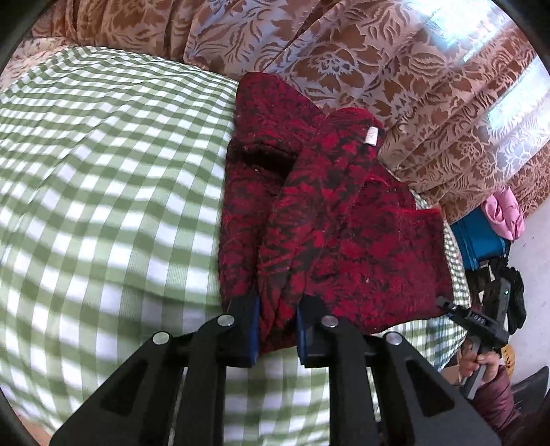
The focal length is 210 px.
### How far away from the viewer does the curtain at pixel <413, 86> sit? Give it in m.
0.327 metres

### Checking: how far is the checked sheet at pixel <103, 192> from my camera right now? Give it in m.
0.125 metres

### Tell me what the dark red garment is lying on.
The dark red garment is lying on a green and white checked sheet.

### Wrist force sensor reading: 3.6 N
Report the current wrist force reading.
The wrist force sensor reads 3.6 N.

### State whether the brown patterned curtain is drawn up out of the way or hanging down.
Hanging down

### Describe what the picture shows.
A gripper's black fingers are at a dark red garment on a green and white checked surface, with a brown patterned curtain behind it and a person's hand holding another gripper device at the right.

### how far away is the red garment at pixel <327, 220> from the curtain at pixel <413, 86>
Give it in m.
0.491 metres

